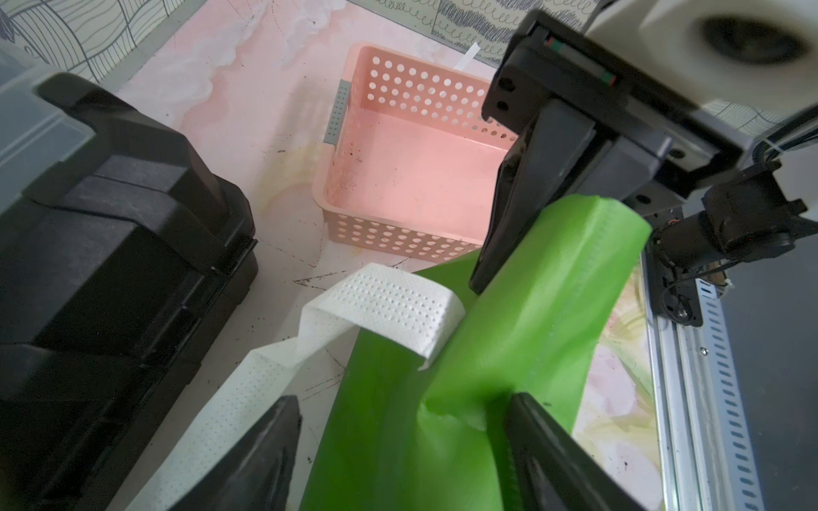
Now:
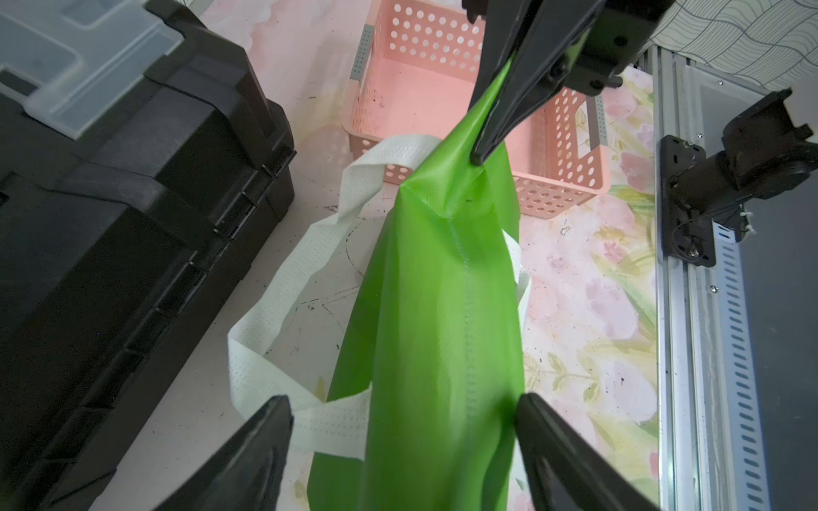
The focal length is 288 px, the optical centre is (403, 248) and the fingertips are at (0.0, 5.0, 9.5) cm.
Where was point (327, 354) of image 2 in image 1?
[297, 472]
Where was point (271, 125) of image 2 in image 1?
[223, 216]
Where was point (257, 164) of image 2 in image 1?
[204, 267]
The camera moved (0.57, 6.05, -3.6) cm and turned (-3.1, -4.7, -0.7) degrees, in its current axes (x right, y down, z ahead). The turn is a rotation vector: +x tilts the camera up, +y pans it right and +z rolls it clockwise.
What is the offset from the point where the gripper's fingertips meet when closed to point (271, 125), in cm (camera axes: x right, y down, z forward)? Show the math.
Same point in image 1: (223, 216)
Lens distortion: small, but non-square pixels can throw off triangulation
Depth: about 22.7 cm
Right of the camera: about -10.5 cm
Down from the camera: about -9.1 cm
Offset = (right, down, depth) - fingertips = (-10.5, -9.1, 22.7) - (0.0, 5.0, 9.5) = (-10.5, -14.1, 13.2) cm
Would closing now pinch that exact spot? no
